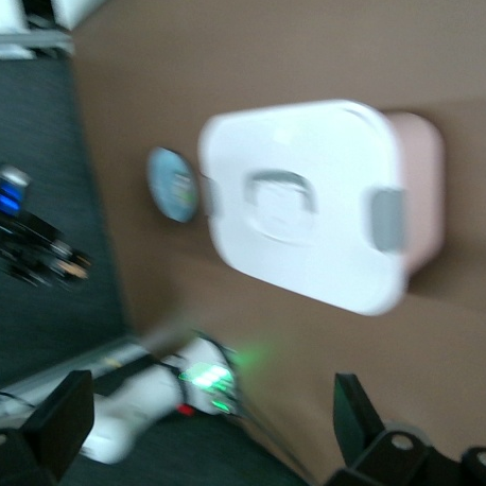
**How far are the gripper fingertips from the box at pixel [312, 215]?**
around 13.5 inches

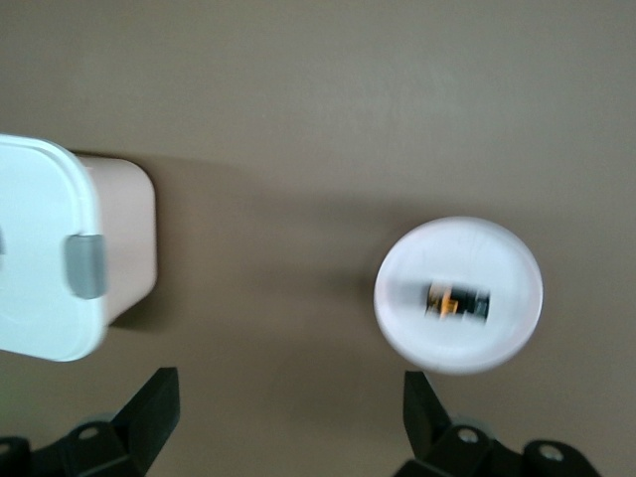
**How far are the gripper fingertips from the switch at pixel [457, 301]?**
around 12.1 inches

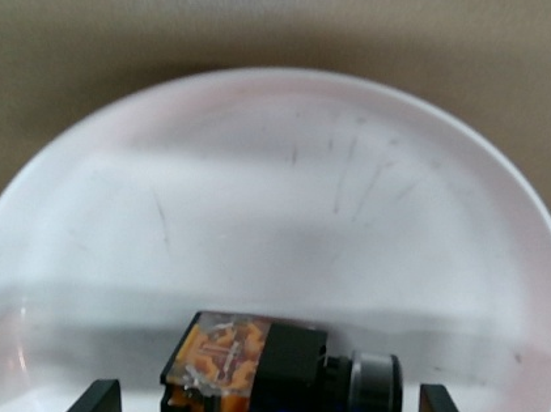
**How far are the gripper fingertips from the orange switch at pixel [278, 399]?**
around 1.1 inches

